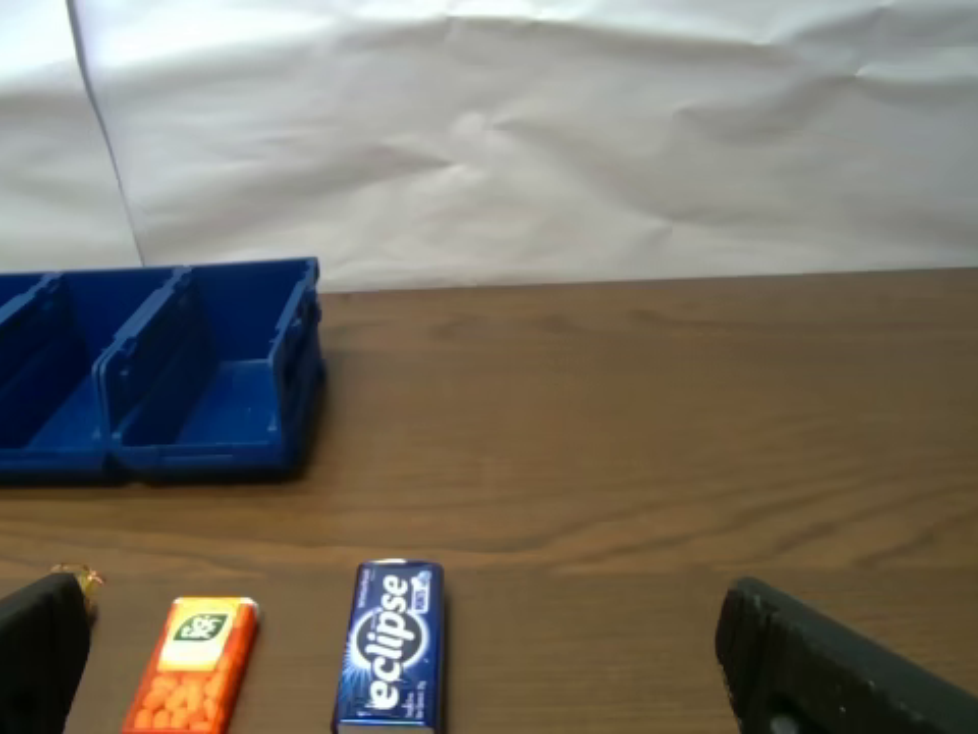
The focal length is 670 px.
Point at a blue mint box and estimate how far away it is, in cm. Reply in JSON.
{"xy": [392, 679], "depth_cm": 24.9}
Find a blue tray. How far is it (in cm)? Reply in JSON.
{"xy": [141, 370], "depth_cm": 39.1}
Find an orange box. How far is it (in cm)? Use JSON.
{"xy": [196, 665], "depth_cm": 26.8}
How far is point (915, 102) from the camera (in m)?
0.517
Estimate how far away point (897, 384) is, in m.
0.441
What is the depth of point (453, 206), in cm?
57.1
